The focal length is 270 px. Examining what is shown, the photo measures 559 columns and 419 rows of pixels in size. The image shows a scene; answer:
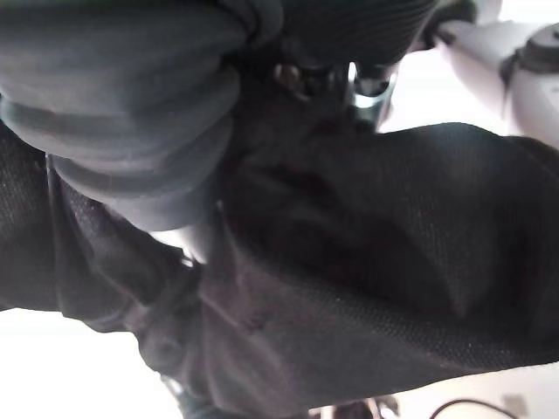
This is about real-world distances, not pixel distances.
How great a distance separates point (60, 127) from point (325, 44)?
69 mm

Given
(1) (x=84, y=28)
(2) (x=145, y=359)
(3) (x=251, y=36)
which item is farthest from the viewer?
(2) (x=145, y=359)

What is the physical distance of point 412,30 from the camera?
0.249ft

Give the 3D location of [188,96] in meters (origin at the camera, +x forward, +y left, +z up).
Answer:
(0.059, 0.017, 0.027)

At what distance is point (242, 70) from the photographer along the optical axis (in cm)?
9.6

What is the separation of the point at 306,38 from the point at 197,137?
0.137ft

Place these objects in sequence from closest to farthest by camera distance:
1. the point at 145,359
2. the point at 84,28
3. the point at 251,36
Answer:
the point at 84,28 < the point at 251,36 < the point at 145,359

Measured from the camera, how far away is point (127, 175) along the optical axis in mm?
67

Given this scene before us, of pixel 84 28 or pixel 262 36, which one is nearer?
pixel 84 28

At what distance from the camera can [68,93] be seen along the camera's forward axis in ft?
0.162

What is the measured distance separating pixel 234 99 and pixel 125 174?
0.104ft

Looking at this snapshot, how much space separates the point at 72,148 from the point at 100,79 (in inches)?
0.79

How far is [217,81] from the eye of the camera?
6.2cm

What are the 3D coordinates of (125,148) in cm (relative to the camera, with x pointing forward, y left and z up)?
(5.9, 3.0, 1.6)

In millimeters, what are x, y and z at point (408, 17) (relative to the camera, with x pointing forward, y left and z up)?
(71, -37, 53)

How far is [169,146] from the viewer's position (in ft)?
0.201

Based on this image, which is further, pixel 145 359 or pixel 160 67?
pixel 145 359

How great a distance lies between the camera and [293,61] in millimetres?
86

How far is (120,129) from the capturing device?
0.056 meters

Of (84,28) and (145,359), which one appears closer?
(84,28)

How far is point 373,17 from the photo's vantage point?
6.9 cm
